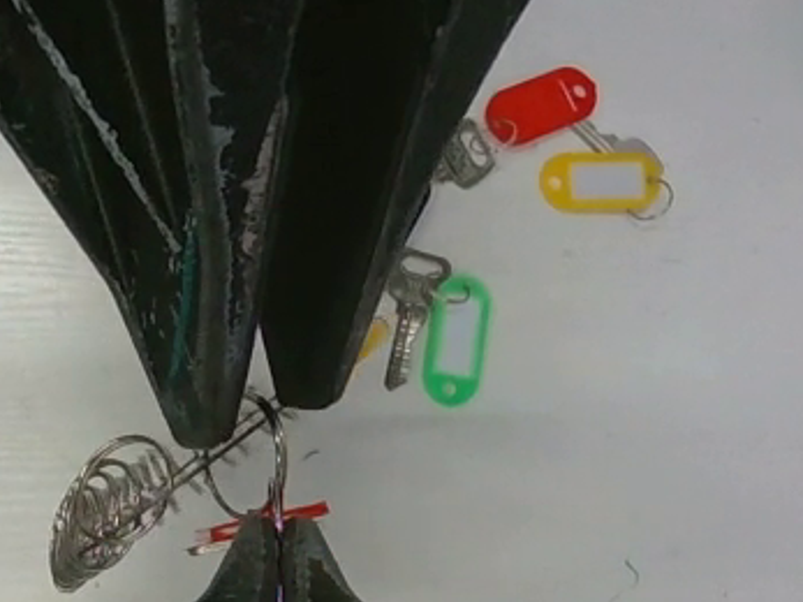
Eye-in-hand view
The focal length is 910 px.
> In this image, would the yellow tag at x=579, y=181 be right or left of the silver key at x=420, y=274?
Right
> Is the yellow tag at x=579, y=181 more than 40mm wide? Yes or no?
No
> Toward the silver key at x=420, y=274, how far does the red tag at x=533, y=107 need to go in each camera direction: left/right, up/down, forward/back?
45mm to the left, then 65mm down, then 10mm back
